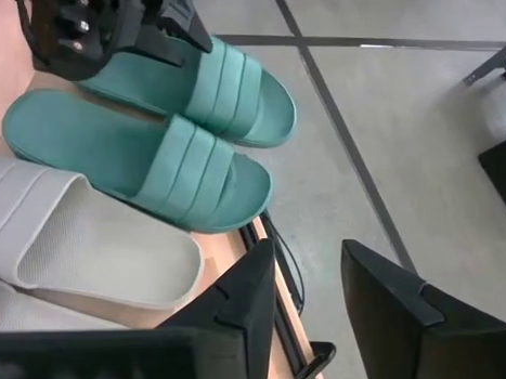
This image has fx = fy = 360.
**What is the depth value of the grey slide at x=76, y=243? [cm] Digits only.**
30.6

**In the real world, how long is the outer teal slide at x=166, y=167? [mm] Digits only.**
252

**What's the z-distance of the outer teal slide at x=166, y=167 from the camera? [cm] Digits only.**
33.0

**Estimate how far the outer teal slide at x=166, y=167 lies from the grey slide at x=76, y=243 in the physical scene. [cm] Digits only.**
10.1

